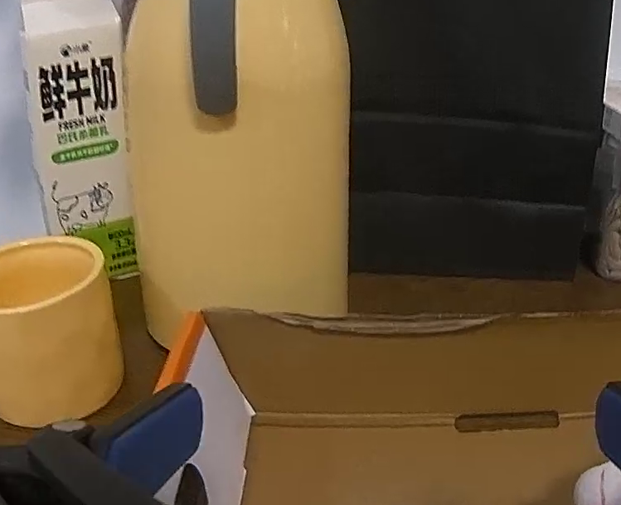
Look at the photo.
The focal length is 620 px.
Input: I'd like the distance from the camera to the spot at pixel (30, 204). Answer in m. Round it. Leave out the unit.
Output: 0.65
Input: Tell me the distance from the viewpoint to the spot at pixel (63, 331). Answer in m. Round it. Leave out the unit.
Output: 0.31
Input: From this vantage point, how far off is the spot at pixel (75, 371) (m)? Round it. Leave out the unit.
Output: 0.32
Input: I need the actual distance from the spot at pixel (225, 378) to the spot at pixel (63, 331), not the on-screen one. Answer in m. Round it. Leave out the unit.
Output: 0.09
Input: How far from the camera would you say the spot at pixel (225, 378) is (m)? Round it. Leave out the unit.
Output: 0.30
